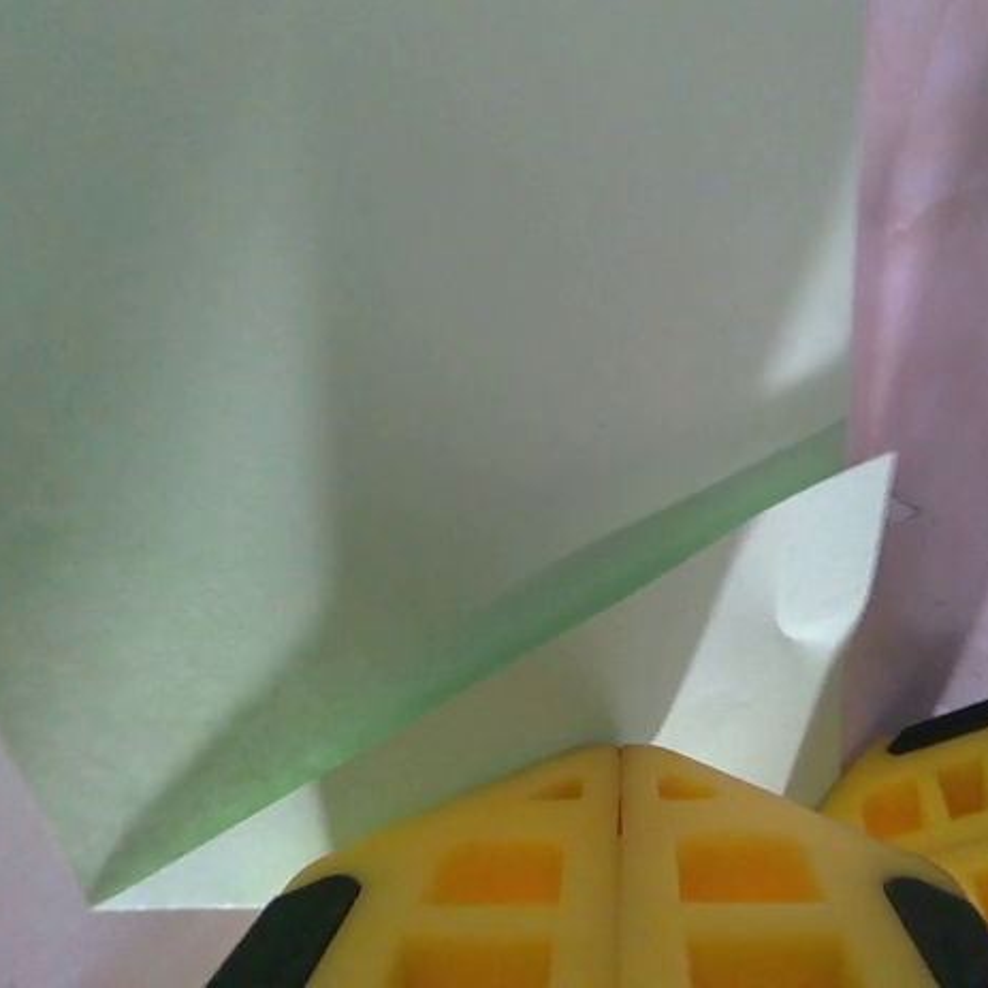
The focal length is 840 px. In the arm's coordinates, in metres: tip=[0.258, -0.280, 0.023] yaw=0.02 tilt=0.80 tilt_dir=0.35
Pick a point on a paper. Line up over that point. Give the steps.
Paper: at (374, 282)
Where the gripper would land: (566, 757)
Error right in the picture ≈ -0.022 m
Error up in the picture ≈ 0.054 m
Picture right, in the arm's axes = (cos(yaw), sin(yaw)) = (cos(0.02), sin(0.02)) = (1.000, 0.020)
Picture up, in the arm's axes = (-sin(yaw), cos(yaw)) = (-0.020, 1.000)
Move = error right × picture right + error up × picture up = -0.022 × (1.000, 0.020) + 0.054 × (-0.020, 1.000) = (-0.023, 0.054) m
New position = tip + move = (0.258, -0.280) + (-0.023, 0.054) = (0.235, -0.226) m
Distance to move = √((-0.023)² + 0.054²) = 0.059 m
Already lined up (within 0.02 m)? 0.059 ≥ 0.02, so no
